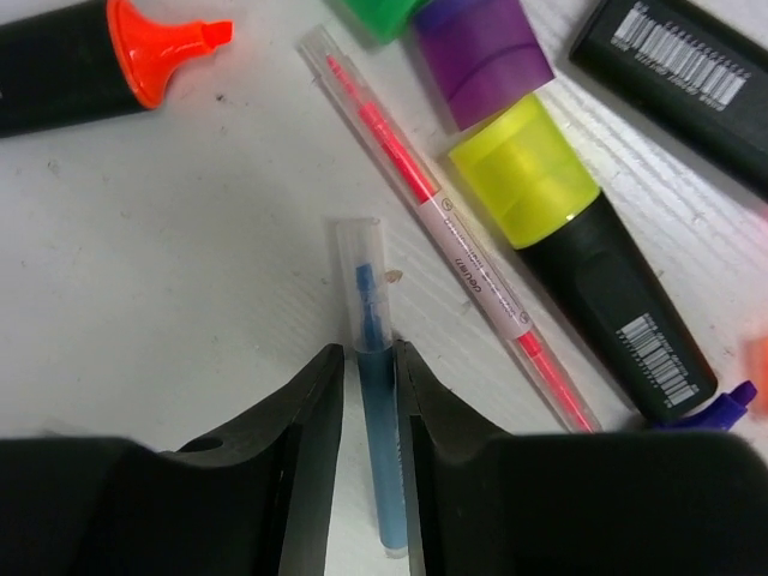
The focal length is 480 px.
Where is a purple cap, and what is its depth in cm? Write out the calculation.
Location: (486, 54)
Endpoints: (431, 74), (531, 26)
Size in the image = sqrt((531 - 431)^2 + (74 - 26)^2) = 111 px
True size: about 2.5 cm
Distance = focal length * true size / size in the image = 480 * 2.5 / 111 = 10.8 cm
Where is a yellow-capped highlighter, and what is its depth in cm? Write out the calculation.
Location: (564, 240)
Endpoints: (550, 294), (631, 238)
Size in the image = sqrt((631 - 550)^2 + (294 - 238)^2) = 98 px
True size: about 2.5 cm
Distance = focal length * true size / size in the image = 480 * 2.5 / 98 = 12.2 cm
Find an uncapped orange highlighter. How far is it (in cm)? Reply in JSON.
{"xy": [84, 66], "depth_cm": 11.6}
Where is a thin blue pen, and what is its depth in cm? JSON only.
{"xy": [375, 408], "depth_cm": 15.1}
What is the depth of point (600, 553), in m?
0.03
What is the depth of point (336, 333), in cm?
15.1
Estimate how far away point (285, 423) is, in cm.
8.5
